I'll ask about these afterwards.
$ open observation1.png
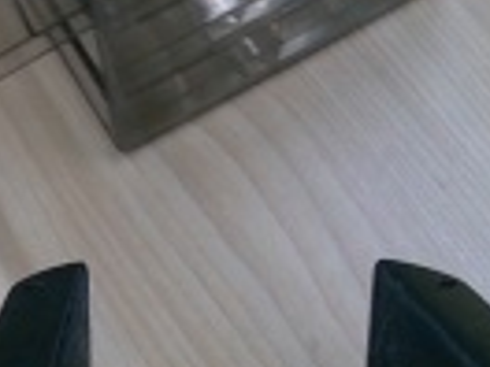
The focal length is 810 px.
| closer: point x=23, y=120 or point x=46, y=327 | point x=46, y=327 |
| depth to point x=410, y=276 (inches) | 3.8 |
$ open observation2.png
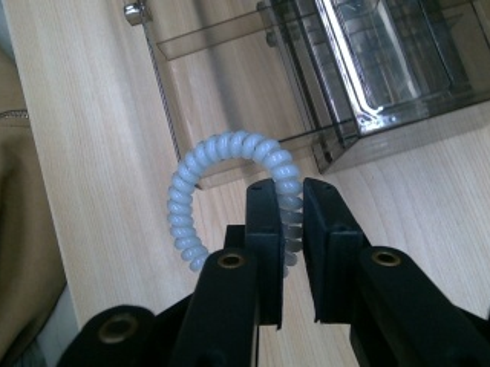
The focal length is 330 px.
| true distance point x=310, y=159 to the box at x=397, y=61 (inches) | 4.3 |
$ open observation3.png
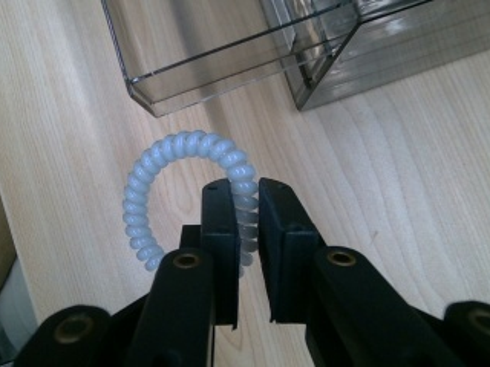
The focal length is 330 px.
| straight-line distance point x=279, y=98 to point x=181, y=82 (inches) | 3.9 |
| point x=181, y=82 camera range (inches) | 5.0 |
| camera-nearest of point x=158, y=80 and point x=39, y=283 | point x=158, y=80 |
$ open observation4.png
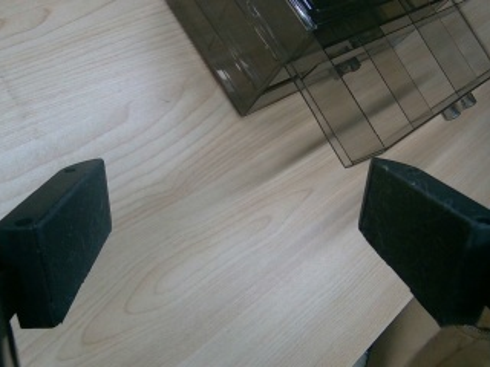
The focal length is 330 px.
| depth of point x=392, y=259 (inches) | 3.8 |
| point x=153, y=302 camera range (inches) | 8.3 |
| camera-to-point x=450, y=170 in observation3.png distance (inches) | 8.5 |
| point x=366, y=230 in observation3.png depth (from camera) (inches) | 8.3 |
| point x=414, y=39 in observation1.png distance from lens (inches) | 11.7 |
